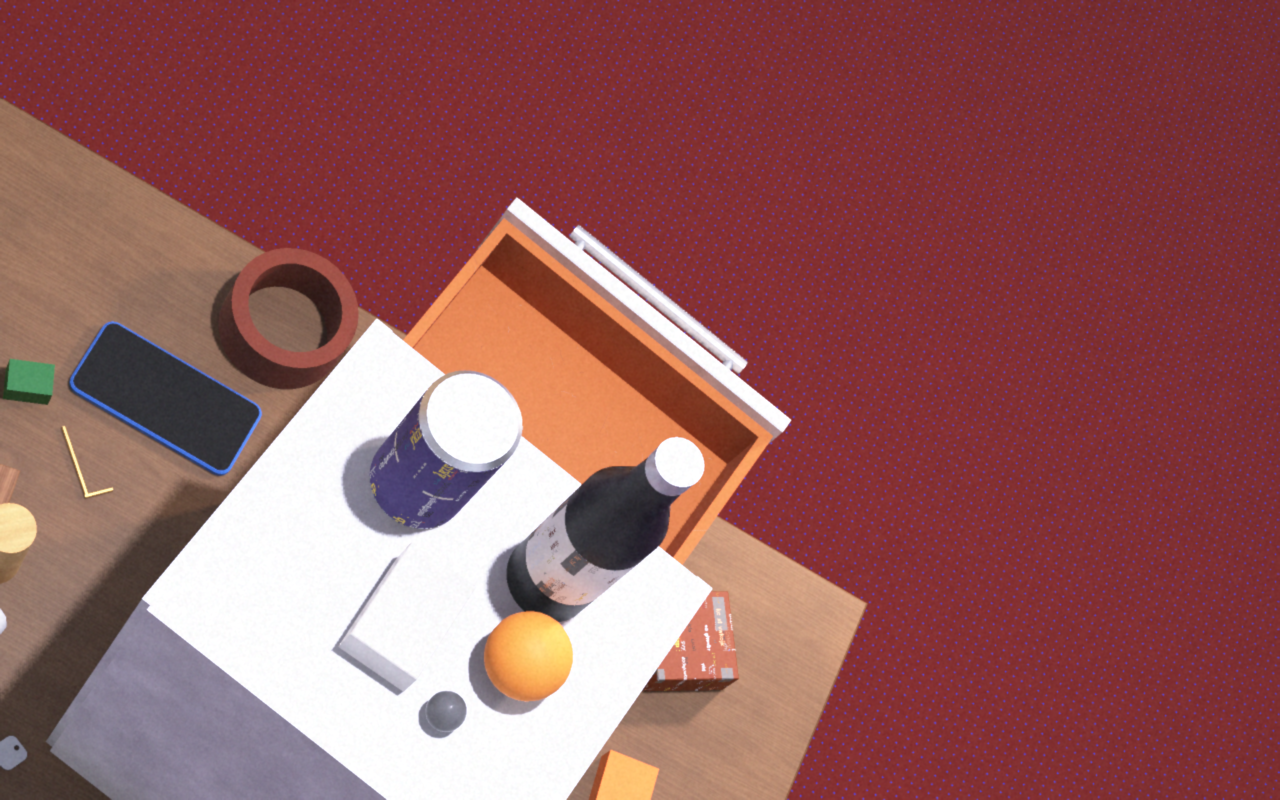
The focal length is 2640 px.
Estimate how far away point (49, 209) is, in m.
2.097
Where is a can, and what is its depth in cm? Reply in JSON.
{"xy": [445, 449], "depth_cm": 159.9}
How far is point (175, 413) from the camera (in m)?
2.065
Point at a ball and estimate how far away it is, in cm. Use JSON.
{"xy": [446, 711], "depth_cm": 164.4}
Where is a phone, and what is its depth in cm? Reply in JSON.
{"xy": [165, 398], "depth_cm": 206.7}
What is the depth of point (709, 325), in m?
3.328
